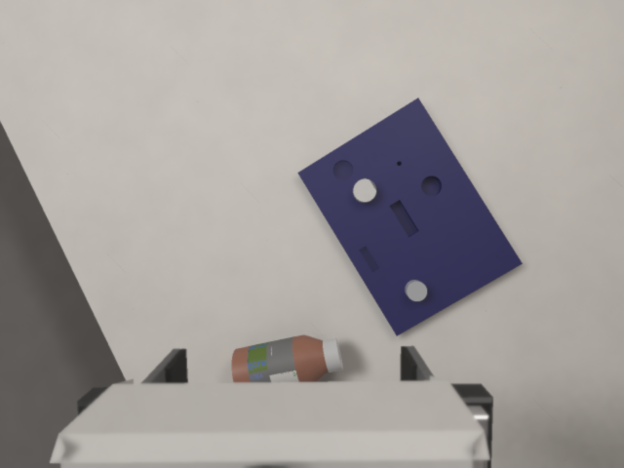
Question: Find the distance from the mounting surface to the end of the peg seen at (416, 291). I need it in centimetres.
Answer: 1

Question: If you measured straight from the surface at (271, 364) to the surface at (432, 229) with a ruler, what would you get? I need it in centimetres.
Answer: 20

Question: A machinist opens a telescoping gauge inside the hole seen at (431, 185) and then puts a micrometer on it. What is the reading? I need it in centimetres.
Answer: 2

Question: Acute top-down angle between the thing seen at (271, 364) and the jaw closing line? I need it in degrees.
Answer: 12

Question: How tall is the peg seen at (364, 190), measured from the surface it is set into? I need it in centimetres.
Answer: 1

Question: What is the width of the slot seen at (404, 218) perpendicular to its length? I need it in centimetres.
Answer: 1

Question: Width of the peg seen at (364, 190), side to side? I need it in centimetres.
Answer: 2

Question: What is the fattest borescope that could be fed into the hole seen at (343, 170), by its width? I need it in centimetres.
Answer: 2

